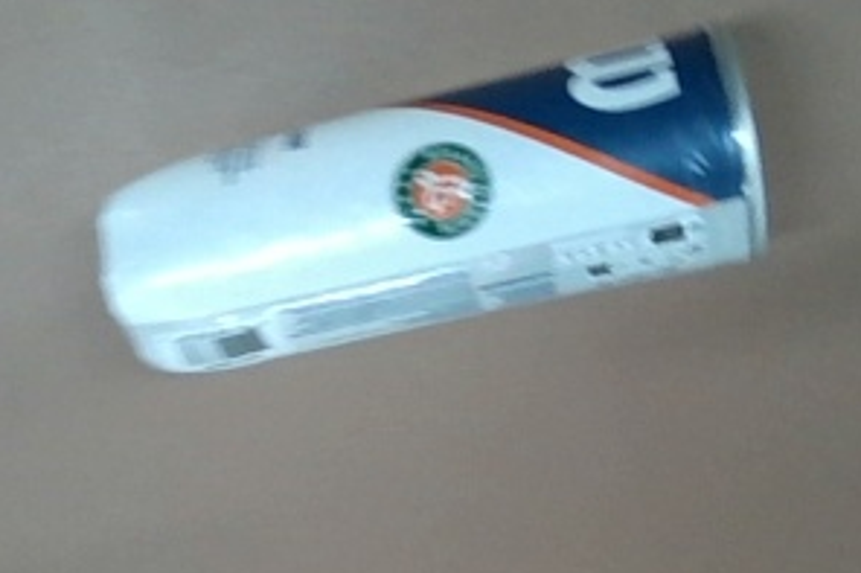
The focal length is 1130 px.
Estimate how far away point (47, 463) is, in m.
0.471
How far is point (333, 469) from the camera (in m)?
0.456
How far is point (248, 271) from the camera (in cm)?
35.8
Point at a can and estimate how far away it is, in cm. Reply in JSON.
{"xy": [591, 173], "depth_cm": 33.4}
